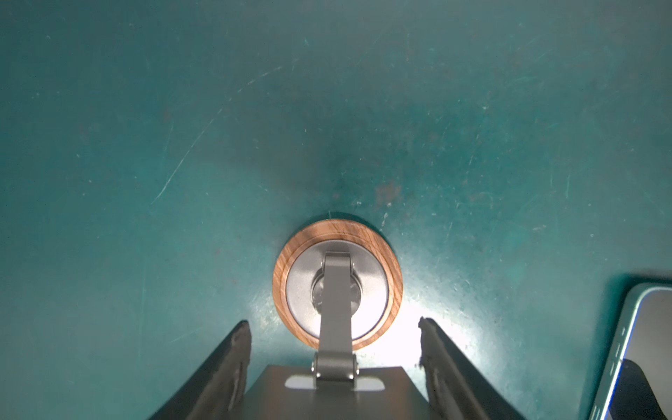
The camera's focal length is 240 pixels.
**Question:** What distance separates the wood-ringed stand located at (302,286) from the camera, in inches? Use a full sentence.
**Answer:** The wood-ringed stand located at (302,286) lies at roughly 6.5 in from the camera.

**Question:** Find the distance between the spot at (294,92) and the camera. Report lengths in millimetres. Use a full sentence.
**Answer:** The estimated depth of the spot at (294,92) from the camera is 156 mm.

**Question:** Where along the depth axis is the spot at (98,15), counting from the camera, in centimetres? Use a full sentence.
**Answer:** The distance between the lens and the spot at (98,15) is 15.5 cm.

